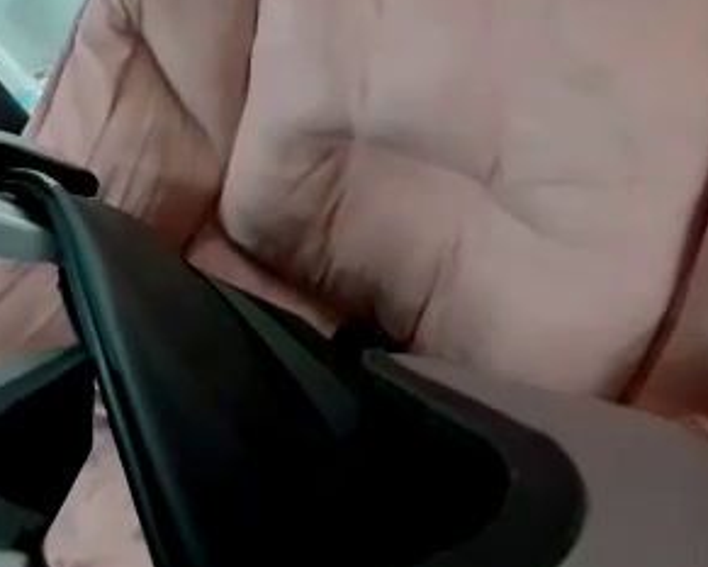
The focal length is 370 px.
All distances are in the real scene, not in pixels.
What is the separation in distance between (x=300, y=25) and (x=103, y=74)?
0.188m

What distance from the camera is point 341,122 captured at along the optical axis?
27.4cm

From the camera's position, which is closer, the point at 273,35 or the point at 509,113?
the point at 509,113

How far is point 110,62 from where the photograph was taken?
23.8cm

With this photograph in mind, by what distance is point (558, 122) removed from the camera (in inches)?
7.46

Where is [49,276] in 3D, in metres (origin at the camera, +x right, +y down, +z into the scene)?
(-0.218, 0.008, 0.214)

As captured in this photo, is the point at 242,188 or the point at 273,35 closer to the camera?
the point at 273,35

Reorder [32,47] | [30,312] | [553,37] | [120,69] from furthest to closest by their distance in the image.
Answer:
[32,47], [120,69], [30,312], [553,37]

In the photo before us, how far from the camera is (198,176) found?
32.2 cm

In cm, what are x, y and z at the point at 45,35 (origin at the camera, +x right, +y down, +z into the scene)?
(-101.5, -81.6, 75.1)

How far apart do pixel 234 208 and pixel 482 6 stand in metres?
0.264

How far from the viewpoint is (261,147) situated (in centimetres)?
30.4

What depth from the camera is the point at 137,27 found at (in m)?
0.235

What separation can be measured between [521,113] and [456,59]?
5.3 centimetres

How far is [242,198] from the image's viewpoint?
1.078 ft

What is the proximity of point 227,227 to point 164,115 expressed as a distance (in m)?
0.129

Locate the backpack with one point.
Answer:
(183,407)

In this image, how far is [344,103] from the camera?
0.265m
